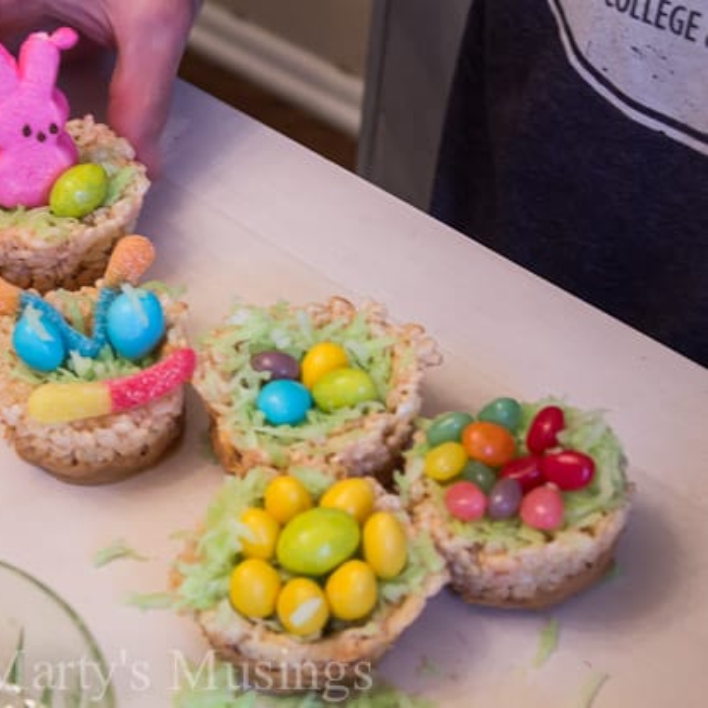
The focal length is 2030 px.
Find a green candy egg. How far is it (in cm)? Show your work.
Position in the image: (318, 540)
Edges: (276, 558), (357, 525)
Apparent size = √((357 − 276)² + (558 − 525)²) = 87 px
True size ≈ 2.4 cm
Distance = focal length × true size / apparent size = 2030 × 2.4 / 87 = 56.0 cm
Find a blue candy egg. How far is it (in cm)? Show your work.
Position in the image: (134, 323)
Edges: (129, 357), (141, 290)
Apparent size = √((141 − 129)² + (357 − 290)²) = 68 px
True size ≈ 2.1 cm
Distance = focal length × true size / apparent size = 2030 × 2.1 / 68 = 62.7 cm
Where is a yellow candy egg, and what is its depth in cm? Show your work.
Position in the image: (384, 544)
Edges: (379, 511), (390, 578)
Apparent size = √((390 − 379)² + (578 − 511)²) = 68 px
True size ≈ 1.9 cm
Distance = focal length × true size / apparent size = 2030 × 1.9 / 68 = 56.7 cm
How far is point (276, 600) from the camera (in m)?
0.563
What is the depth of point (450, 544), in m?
0.578
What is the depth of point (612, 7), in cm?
70.3
